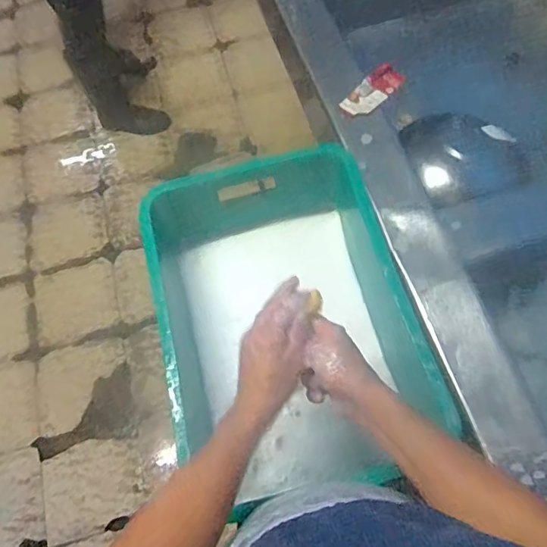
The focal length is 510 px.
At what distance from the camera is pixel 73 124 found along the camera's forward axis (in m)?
2.24

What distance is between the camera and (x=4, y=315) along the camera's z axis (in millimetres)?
1871

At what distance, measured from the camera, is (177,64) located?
90.81 inches

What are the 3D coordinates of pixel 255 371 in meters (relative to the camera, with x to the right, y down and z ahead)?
(-0.020, 0.109, 0.567)

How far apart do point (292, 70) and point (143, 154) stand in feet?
3.73

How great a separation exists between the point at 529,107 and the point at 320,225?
919 mm

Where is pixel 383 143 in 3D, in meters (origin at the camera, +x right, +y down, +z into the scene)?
(0.200, -0.236, 0.932)

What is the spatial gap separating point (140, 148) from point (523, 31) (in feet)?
4.73

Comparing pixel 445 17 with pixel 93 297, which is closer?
pixel 445 17

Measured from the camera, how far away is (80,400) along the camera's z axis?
1681 mm

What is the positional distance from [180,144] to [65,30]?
1.906ft

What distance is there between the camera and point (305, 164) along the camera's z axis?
0.97 metres

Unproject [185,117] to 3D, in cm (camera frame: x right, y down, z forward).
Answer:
(-38.5, -67.9, 223.9)

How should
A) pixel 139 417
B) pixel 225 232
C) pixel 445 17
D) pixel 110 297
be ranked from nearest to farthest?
pixel 225 232
pixel 445 17
pixel 139 417
pixel 110 297

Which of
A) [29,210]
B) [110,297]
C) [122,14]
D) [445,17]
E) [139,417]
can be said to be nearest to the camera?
[445,17]

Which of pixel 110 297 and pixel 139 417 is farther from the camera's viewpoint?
pixel 110 297

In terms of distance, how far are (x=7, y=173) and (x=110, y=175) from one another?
471mm

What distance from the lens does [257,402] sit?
56.3cm

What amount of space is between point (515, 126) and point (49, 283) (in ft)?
5.48

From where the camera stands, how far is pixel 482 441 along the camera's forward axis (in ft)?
2.32

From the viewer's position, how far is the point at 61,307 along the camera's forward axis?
6.119ft

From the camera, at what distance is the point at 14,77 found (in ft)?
7.83

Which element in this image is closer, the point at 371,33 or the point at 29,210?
the point at 371,33
